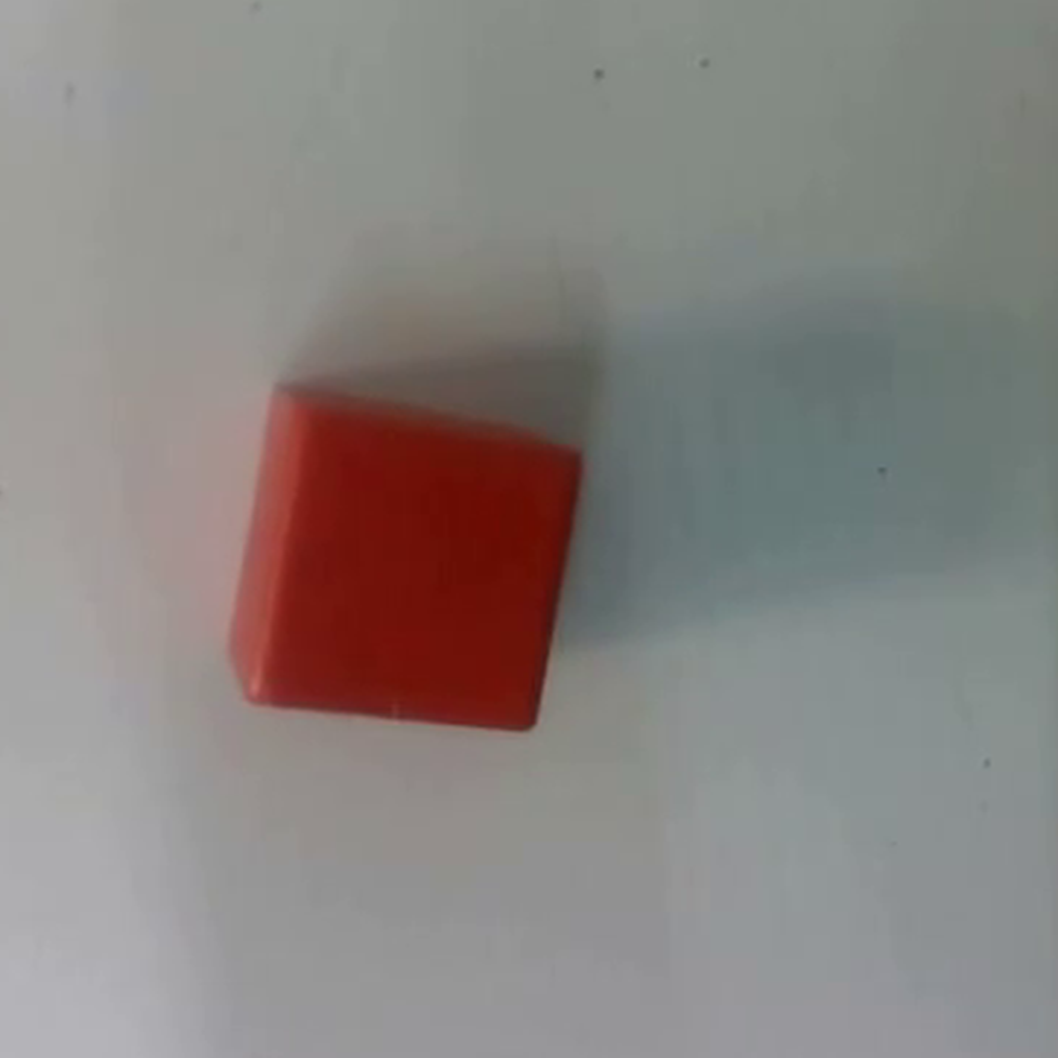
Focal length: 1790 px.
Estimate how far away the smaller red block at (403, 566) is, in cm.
18.7
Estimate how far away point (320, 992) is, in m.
0.204
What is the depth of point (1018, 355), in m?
0.229
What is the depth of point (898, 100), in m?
0.219
